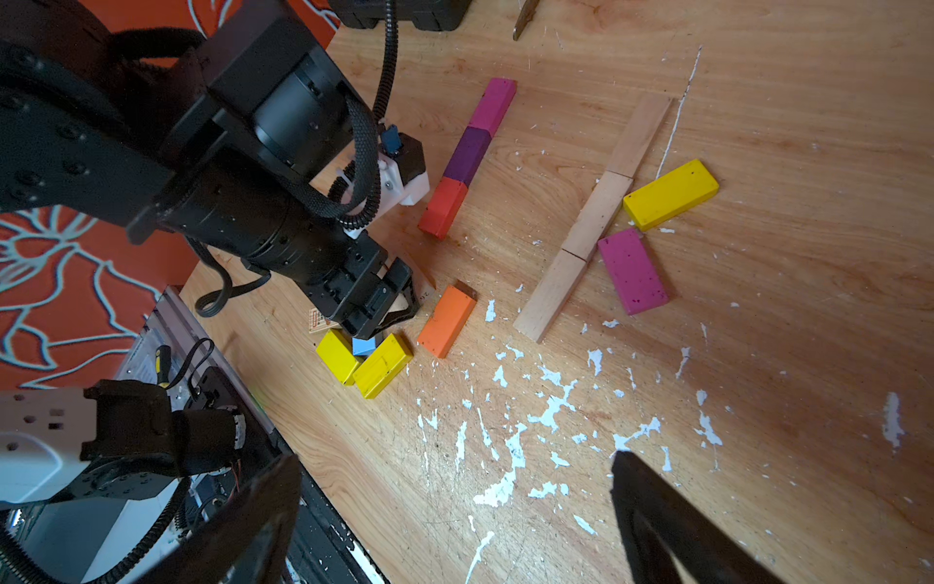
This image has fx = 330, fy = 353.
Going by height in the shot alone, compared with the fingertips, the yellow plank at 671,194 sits higher.
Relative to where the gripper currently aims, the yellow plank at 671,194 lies 16.9 cm to the right and 3.2 cm up.
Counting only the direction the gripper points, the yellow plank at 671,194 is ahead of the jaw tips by 20.3 cm.
